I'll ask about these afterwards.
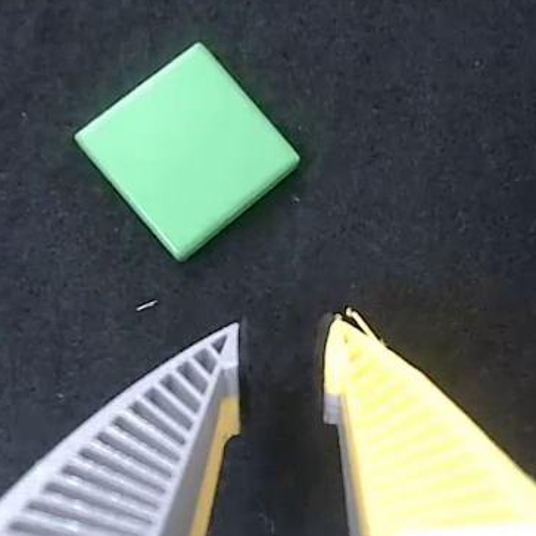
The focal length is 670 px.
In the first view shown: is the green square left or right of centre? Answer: left
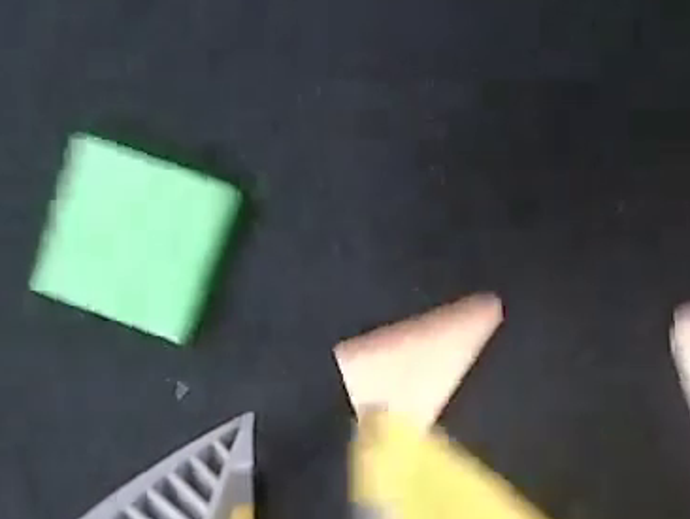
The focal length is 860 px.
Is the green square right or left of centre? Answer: left
